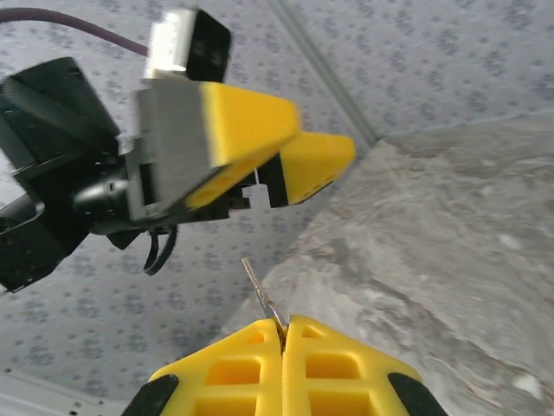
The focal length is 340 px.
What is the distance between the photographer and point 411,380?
61 millimetres

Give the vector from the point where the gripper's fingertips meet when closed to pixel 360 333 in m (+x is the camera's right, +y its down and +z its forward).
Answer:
(0.114, 0.141, 0.380)

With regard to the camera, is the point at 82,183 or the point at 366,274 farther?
the point at 366,274

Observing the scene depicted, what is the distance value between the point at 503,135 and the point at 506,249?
0.825ft

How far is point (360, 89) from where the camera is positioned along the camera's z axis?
2.673ft

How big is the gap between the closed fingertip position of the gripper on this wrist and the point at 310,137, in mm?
150

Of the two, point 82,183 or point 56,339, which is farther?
point 56,339

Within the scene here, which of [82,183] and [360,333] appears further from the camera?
[360,333]

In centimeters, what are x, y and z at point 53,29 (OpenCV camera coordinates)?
(-39.6, -31.3, 58.8)

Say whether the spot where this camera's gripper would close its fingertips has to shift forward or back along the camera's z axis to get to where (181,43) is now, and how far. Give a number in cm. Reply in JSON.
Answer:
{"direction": "forward", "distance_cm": 9.2}

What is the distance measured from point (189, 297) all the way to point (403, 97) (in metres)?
0.646

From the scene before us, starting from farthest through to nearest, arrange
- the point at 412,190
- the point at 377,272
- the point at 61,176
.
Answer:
1. the point at 412,190
2. the point at 377,272
3. the point at 61,176

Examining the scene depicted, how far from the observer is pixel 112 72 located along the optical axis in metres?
0.635

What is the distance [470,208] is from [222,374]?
0.523 m

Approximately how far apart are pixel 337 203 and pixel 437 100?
11.66 inches

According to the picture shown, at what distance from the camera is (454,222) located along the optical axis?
0.503 m

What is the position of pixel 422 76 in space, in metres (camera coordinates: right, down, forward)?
(0.283, -0.257, 0.659)

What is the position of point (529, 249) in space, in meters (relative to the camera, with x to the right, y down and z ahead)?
(0.296, 0.049, 0.396)

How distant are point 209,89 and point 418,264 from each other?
0.455 metres

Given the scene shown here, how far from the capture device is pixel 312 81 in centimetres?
83.4

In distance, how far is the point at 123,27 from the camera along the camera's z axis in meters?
0.638

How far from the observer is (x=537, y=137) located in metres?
0.513

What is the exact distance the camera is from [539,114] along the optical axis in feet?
1.784

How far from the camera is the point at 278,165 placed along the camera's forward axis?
22.2cm

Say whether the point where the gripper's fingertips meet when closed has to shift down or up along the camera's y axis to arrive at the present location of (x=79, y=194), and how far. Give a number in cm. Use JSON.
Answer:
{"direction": "up", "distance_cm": 4.4}

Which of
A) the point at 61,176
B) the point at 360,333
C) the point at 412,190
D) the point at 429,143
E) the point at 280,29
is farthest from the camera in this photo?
the point at 280,29

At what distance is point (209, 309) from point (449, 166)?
57.7cm
